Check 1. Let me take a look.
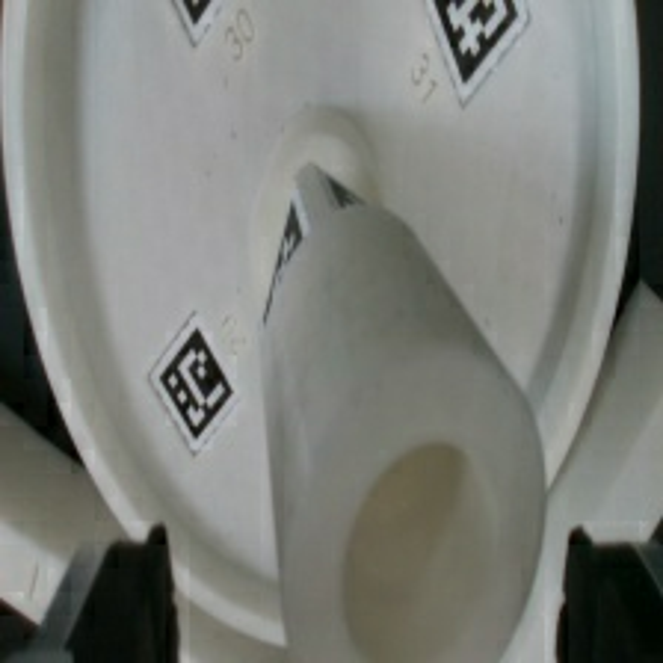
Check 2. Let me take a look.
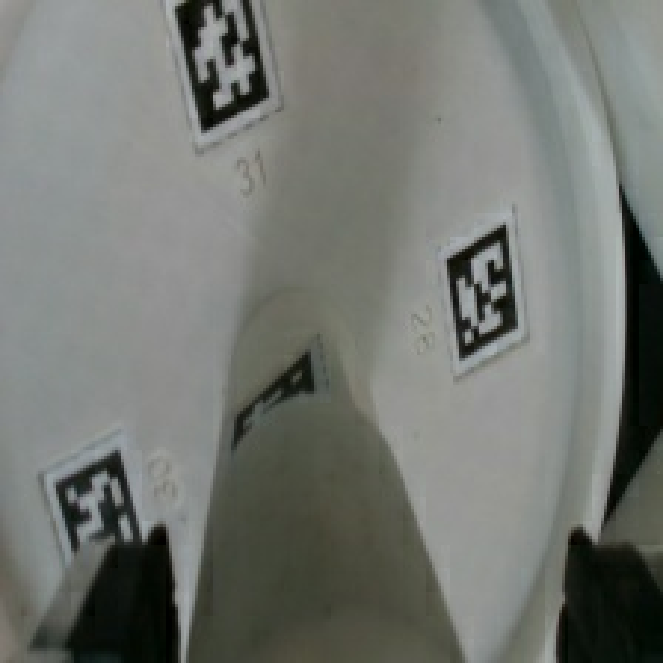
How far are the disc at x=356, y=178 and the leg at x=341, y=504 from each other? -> Roughly 3.3 inches.
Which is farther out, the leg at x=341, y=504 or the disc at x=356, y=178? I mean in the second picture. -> the disc
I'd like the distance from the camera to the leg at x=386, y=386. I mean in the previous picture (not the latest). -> I'd estimate 2.6 inches.
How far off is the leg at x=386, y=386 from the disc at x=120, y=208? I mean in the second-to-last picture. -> About 5.1 inches.
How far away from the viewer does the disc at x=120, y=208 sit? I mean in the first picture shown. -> Depth: 6.4 inches.
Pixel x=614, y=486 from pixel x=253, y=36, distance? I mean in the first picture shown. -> Best guess: 6.1 inches.
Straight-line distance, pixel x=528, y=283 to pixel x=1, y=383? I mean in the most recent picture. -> 6.4 inches
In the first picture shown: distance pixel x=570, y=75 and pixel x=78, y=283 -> That's roughly 6.8 inches.
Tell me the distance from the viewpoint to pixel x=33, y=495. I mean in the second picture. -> About 5.6 inches from the camera.
